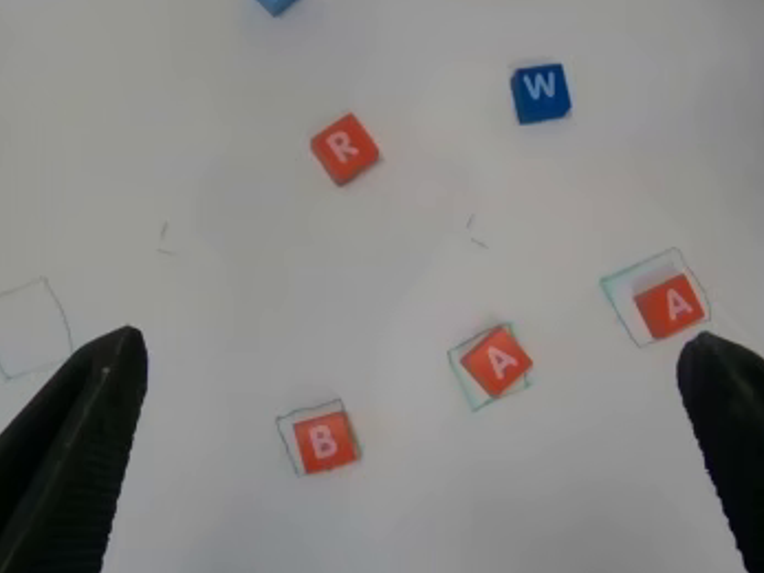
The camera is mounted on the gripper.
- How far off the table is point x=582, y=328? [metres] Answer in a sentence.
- Its height is 0.00m.
